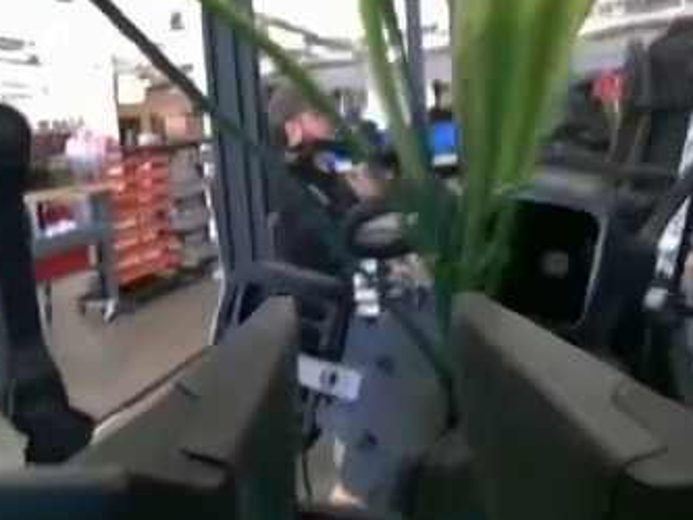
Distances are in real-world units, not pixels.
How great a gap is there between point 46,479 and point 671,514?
47mm

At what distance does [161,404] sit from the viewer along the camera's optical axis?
2.72 inches

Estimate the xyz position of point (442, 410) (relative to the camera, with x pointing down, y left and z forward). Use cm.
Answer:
(4.3, -2.7, 20.2)

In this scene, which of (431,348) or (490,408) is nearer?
(490,408)

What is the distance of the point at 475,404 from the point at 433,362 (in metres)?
0.110

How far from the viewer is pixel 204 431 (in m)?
0.064

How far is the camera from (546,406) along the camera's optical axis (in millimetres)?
75

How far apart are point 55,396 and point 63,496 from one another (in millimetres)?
720

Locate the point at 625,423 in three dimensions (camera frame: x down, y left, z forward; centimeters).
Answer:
(1.6, -2.7, 6.8)

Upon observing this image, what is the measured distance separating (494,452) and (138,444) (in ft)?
0.159

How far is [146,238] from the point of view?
5350 mm

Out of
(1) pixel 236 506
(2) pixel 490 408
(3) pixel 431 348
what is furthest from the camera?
(3) pixel 431 348

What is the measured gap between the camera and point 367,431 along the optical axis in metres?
0.212

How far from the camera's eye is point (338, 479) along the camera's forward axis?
218 mm

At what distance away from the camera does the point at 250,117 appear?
557 millimetres

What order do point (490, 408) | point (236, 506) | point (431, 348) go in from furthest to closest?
point (431, 348)
point (490, 408)
point (236, 506)

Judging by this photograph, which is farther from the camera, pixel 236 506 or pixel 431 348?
pixel 431 348

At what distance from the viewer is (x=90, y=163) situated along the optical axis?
15.858 ft

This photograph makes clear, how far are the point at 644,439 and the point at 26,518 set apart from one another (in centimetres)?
5.3

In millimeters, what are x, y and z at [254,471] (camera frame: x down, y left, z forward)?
(21, 9, 69)

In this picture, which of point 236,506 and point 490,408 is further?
point 490,408

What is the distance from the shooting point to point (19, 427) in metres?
0.662
